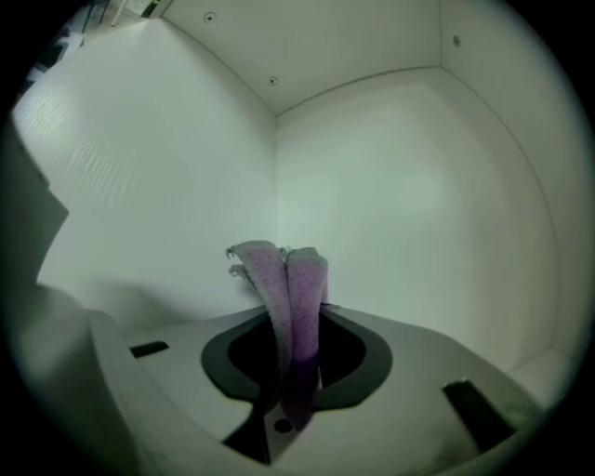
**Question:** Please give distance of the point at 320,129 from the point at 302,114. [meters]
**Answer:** The distance separating the point at 320,129 and the point at 302,114 is roughly 0.057 meters.

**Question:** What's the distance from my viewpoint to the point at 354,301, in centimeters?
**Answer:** The point at 354,301 sits 11.4 centimeters from the camera.

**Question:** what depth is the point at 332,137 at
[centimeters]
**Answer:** The estimated depth of the point at 332,137 from the camera is 14.9 centimeters.

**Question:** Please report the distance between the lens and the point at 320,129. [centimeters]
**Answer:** The z-distance from the camera to the point at 320,129 is 15.9 centimeters.

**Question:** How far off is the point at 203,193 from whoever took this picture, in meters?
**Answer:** The point at 203,193 lies at roughly 0.101 meters from the camera.

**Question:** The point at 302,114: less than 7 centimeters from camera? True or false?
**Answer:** false

